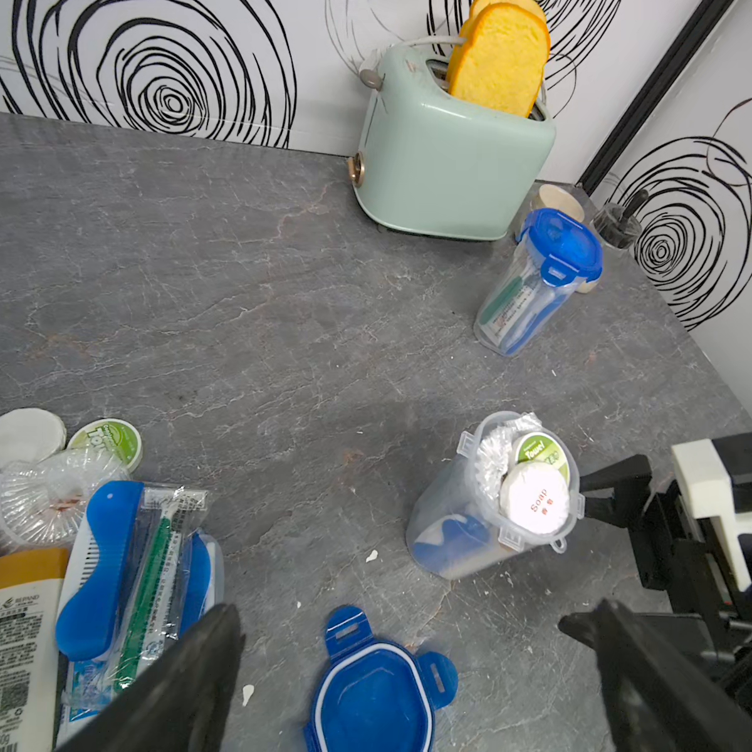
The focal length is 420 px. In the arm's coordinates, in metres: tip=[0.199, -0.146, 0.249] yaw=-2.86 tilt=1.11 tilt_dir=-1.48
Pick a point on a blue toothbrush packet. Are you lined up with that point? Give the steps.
Blue toothbrush packet: at (129, 566)
Where the gripper would land, going straight down: (283, 668)
Offset right in the image ≈ -0.106 m
Offset up in the image ≈ 0.048 m
Image right, in the arm's axes = (cos(yaw), sin(yaw)) = (cos(-2.86), sin(-2.86)) = (-0.961, -0.278)
Image up, in the arm's axes = (-sin(yaw), cos(yaw)) = (0.278, -0.961)
Move = offset right × image right + offset up × image up = -0.106 × (-0.961, -0.278) + 0.048 × (0.278, -0.961) = (0.115, -0.017) m
New position = tip + move = (0.199, -0.146) + (0.115, -0.017) = (0.314, -0.163) m
Distance to move = √(0.115² + (-0.017)²) = 0.116 m
Lined up (within 0.02 m)? 0.116 ≥ 0.02, so no
